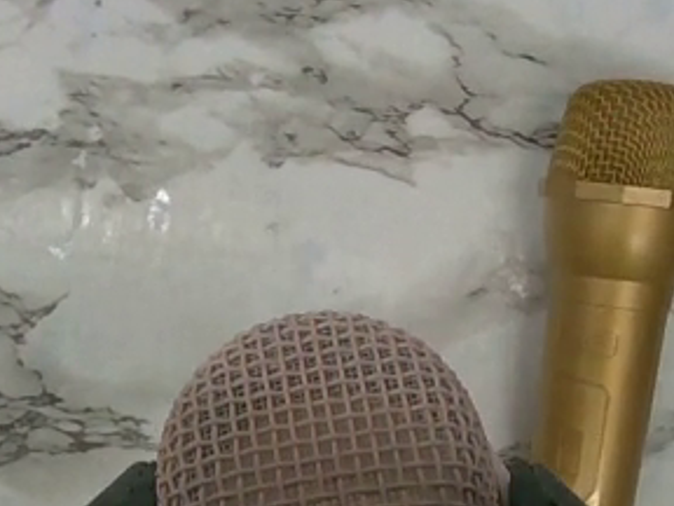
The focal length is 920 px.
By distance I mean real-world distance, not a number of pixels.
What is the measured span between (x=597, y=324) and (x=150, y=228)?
0.474 ft

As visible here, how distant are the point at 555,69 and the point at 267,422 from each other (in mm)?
205

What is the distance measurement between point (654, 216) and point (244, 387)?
0.521 ft

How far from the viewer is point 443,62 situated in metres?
0.297

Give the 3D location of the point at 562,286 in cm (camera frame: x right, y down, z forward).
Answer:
(6.6, 1.0, 26.7)

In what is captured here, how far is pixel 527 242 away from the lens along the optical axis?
296 millimetres

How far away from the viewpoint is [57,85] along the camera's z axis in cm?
30.5

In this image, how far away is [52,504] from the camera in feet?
1.008

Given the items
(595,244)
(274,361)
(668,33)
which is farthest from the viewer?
(668,33)

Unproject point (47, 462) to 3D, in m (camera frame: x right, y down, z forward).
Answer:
(-0.097, 0.070, 0.307)

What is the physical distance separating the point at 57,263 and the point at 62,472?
0.070 metres

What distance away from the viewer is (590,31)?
29.4cm

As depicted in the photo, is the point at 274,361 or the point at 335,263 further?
the point at 335,263

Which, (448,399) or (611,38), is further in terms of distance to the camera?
(611,38)

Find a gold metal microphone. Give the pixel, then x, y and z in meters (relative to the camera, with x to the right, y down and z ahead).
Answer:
[614, 312], at (0.079, 0.017, 0.257)

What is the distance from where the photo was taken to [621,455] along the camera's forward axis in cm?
26.2

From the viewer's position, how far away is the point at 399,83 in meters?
0.298

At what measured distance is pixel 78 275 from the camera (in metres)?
0.306
